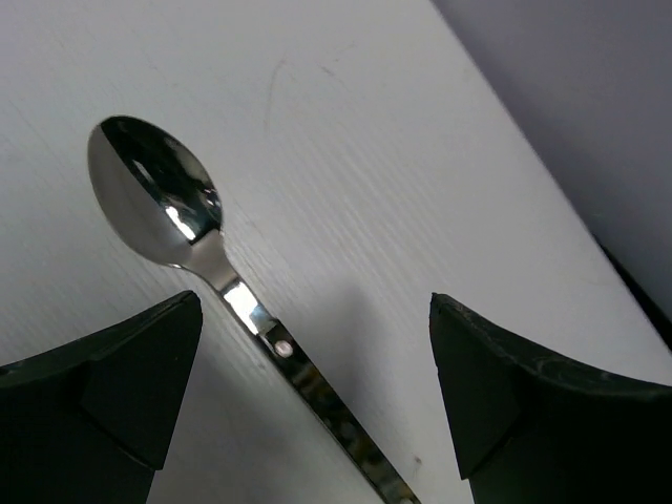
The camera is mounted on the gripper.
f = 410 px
Distance, please: fingertips to the spoon.
~0.073 m
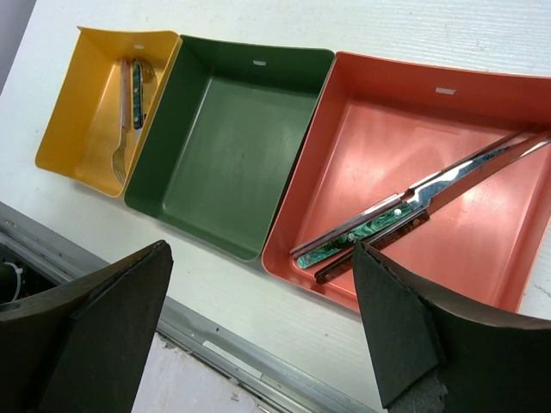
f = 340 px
Distance, please: fingertips to the red tray at (393,122).
~0.231 m
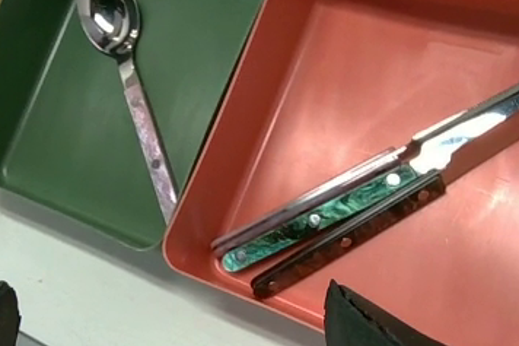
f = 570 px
Distance, please: fingertips to the red tray at (392,25).
~0.252 m
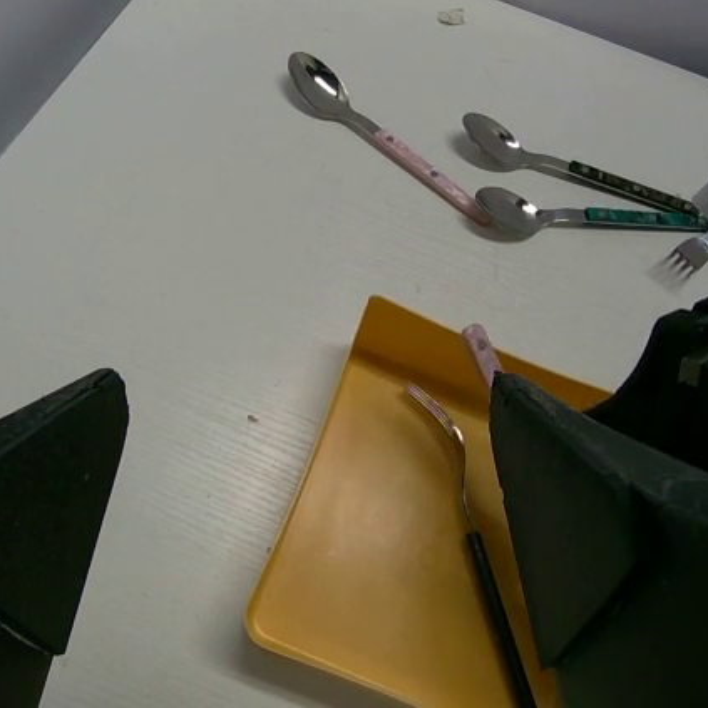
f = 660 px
Distance, please: fingertips to the yellow tray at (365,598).
~0.267 m
